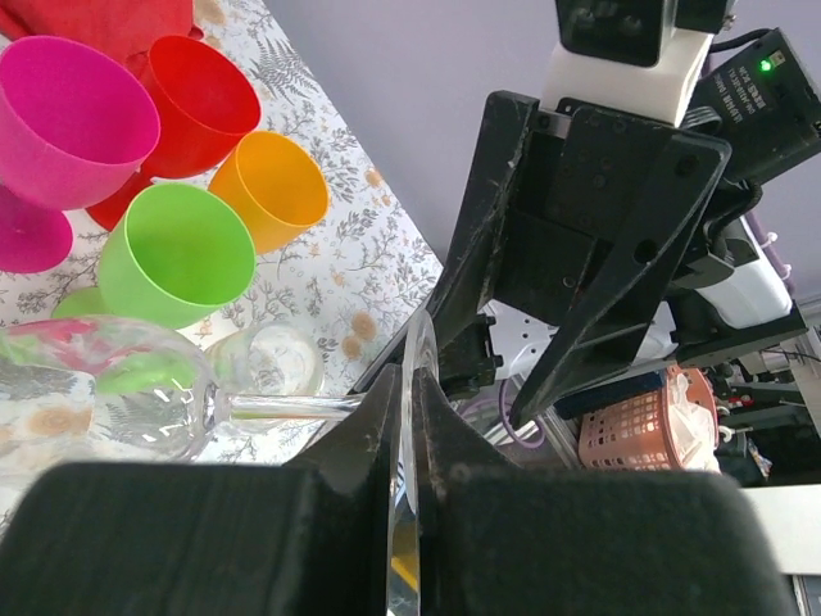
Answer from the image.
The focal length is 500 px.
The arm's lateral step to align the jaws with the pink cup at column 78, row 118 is 0.220 m to the left.
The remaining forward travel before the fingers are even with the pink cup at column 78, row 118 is 0.232 m.
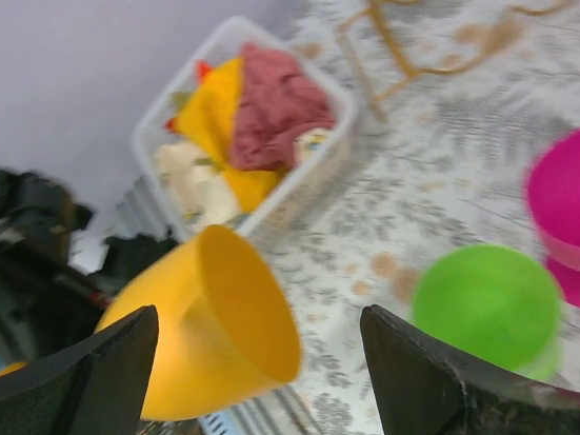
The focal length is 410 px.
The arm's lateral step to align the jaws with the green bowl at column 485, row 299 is 0.175 m to the right.
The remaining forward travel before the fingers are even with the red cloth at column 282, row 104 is 0.373 m.
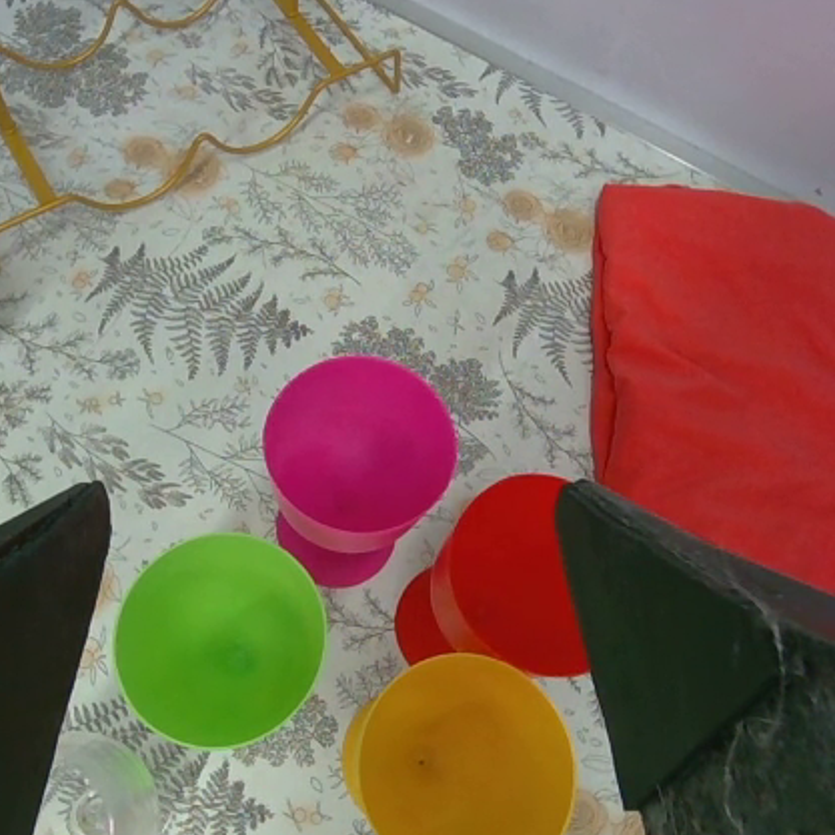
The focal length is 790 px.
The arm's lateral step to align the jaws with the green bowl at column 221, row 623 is 0.051 m to the left.
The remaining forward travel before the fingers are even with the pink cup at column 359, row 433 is 0.164 m.
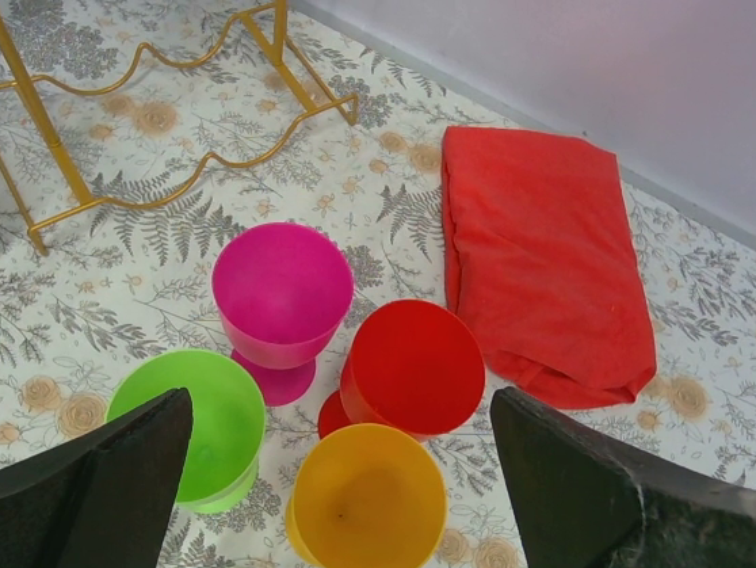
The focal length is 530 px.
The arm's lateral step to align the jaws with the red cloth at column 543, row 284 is 0.188 m to the right.
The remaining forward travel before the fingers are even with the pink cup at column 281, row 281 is 0.188 m.
